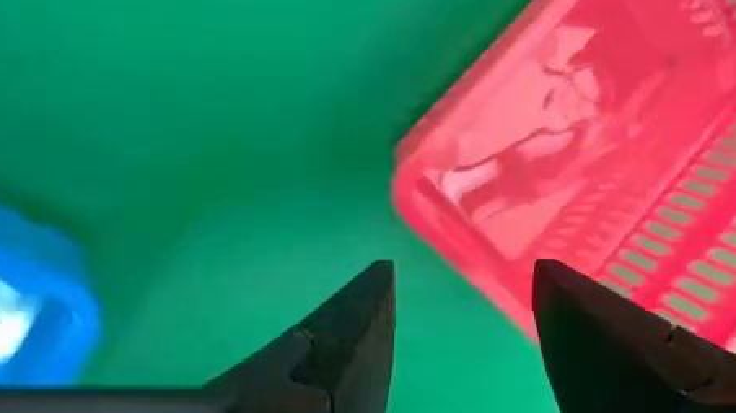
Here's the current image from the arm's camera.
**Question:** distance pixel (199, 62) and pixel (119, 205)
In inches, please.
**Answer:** ~1.7 inches

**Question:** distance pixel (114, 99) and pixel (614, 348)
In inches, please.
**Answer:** ~5.2 inches

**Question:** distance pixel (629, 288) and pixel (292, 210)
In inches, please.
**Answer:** ~4.6 inches

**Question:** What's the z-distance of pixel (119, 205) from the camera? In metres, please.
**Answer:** ~0.148 metres

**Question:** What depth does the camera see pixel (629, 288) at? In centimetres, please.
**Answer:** ~17.6 centimetres

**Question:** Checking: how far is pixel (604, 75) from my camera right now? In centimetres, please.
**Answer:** ~17.6 centimetres

